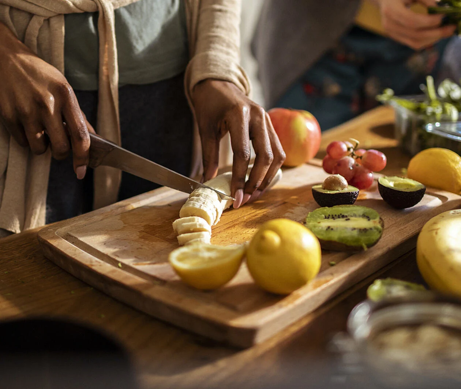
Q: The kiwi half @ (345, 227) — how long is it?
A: About 7.1 cm.
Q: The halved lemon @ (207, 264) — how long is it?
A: About 5.7 cm.
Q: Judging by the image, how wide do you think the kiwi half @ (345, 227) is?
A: About 4.2 cm.
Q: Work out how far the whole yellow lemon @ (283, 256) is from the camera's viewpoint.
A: About 54.8 cm.
